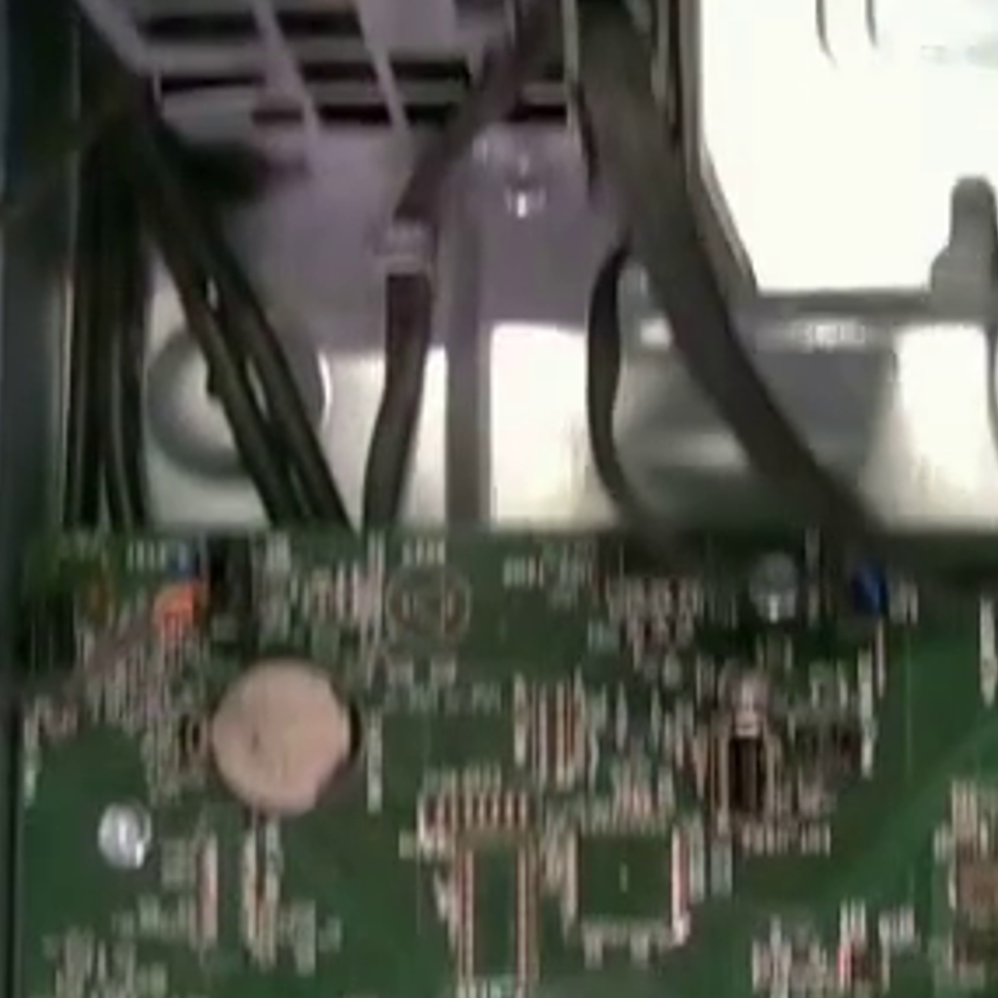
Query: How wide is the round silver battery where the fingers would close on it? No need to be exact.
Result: 2 centimetres
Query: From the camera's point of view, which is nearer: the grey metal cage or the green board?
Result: The grey metal cage
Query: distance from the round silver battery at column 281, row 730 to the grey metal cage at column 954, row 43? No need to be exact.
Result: 12 centimetres
